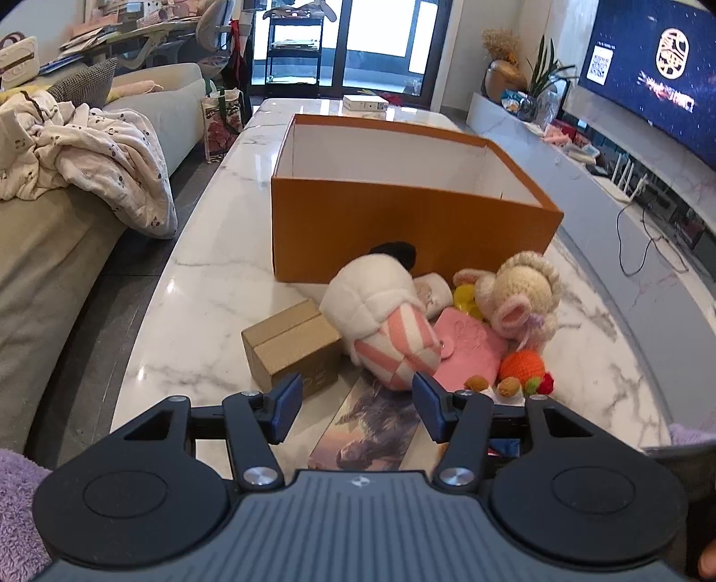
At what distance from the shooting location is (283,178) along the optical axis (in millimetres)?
250

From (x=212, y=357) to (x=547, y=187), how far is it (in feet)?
5.79

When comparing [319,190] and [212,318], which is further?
[212,318]

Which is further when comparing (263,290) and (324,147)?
(324,147)

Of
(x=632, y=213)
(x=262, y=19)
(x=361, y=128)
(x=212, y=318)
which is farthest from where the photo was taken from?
(x=262, y=19)

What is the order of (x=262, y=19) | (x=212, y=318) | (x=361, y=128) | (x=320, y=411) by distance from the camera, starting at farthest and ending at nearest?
(x=262, y=19) → (x=361, y=128) → (x=212, y=318) → (x=320, y=411)

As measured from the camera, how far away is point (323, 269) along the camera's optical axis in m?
0.32

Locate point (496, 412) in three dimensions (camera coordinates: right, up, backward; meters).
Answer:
(0.041, -0.035, -0.091)

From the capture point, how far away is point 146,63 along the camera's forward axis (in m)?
1.27

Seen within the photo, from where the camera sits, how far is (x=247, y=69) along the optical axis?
1607mm

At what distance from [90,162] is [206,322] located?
22.80 inches

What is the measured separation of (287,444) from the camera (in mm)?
227

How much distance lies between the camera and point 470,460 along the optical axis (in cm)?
6.4

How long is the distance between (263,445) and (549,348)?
0.34 meters

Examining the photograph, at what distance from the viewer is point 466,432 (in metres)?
0.08

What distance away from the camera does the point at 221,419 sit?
0.281 ft

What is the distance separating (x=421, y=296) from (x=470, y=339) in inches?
2.44

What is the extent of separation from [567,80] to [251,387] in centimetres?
222.1

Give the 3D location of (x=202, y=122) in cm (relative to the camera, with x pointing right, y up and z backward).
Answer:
(-70.1, 76.7, -121.8)

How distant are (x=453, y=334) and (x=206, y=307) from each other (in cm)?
23.4

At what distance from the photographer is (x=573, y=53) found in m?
1.27

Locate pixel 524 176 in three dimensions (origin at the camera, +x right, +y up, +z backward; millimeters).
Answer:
(209, 152, -370)

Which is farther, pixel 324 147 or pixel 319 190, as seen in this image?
pixel 324 147
